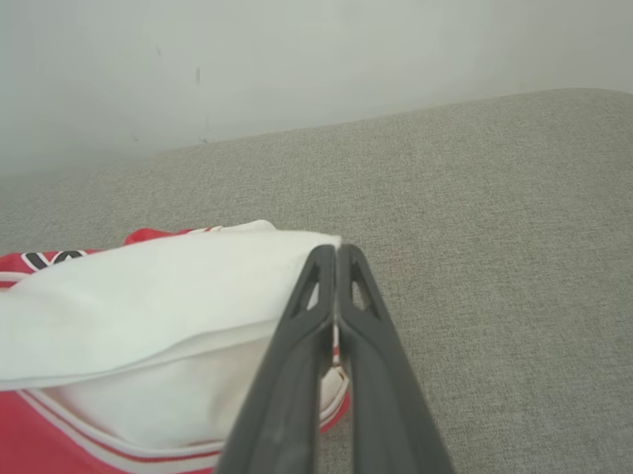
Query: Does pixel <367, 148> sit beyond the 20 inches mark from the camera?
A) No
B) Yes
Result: A
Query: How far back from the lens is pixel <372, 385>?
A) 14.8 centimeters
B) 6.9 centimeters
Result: B
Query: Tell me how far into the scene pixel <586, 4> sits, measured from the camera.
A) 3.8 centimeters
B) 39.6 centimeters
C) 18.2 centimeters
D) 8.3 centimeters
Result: B
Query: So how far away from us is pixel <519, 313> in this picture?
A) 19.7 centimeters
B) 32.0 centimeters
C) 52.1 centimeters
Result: A
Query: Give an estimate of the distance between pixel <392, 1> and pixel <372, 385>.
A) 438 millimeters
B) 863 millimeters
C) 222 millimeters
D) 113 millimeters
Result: A
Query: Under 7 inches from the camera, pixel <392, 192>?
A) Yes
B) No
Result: B
